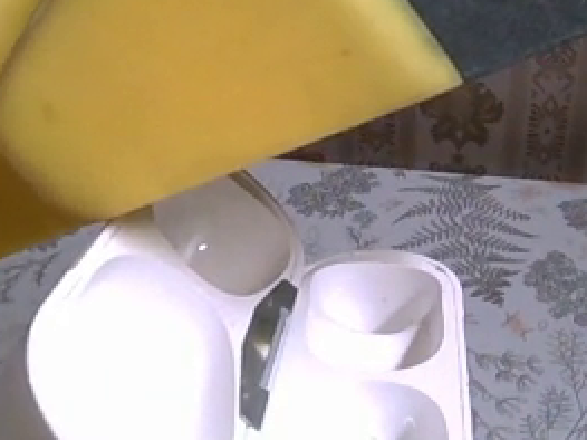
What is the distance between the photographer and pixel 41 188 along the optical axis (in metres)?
0.082

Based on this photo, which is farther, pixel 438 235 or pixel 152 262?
pixel 438 235

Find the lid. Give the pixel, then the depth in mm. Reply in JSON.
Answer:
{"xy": [128, 391], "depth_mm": 68}

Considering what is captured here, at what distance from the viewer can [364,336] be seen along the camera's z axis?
9.3 cm

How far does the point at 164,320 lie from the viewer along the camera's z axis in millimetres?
77

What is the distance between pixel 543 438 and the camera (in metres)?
0.453

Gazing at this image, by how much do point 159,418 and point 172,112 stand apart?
26mm

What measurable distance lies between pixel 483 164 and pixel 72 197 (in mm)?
681

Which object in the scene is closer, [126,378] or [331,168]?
[126,378]

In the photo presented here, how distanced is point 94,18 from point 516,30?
39 millimetres

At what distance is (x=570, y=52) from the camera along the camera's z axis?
662 mm

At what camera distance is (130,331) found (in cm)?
7.3

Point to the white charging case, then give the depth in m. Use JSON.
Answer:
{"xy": [358, 436], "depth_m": 0.080}

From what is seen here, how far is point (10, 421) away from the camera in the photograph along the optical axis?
65 millimetres

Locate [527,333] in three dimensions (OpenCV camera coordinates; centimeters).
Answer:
(14.1, 6.8, 52.0)

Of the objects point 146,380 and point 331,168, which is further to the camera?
point 331,168

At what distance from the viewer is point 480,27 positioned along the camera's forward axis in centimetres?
7.9

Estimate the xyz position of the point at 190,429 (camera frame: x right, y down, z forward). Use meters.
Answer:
(-0.008, 0.017, 0.071)
